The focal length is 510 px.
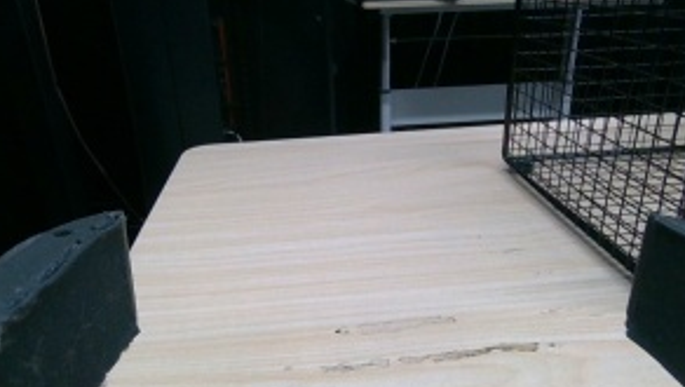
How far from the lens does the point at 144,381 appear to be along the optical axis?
209 millimetres

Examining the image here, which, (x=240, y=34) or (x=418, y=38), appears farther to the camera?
(x=418, y=38)

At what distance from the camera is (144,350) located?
22.6 centimetres

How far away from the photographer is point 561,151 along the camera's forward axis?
439mm

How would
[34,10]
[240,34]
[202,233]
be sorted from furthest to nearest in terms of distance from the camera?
[240,34] → [34,10] → [202,233]

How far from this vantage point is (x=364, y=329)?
0.236 m

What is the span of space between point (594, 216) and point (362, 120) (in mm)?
1734

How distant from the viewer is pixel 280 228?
336 millimetres

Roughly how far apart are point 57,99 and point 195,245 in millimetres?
1157

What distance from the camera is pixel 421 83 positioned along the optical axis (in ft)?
6.656

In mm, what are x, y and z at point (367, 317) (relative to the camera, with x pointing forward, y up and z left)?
(245, -60, -12)

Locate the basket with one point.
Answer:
(660, 113)

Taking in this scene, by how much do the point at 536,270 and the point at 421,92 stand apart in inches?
72.26

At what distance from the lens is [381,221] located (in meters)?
0.340

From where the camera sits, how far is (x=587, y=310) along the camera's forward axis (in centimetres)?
24.3

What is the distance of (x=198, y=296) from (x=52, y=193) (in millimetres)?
1254

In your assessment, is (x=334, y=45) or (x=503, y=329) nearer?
(x=503, y=329)

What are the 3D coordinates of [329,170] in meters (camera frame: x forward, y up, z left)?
(0.432, 0.020, 0.011)
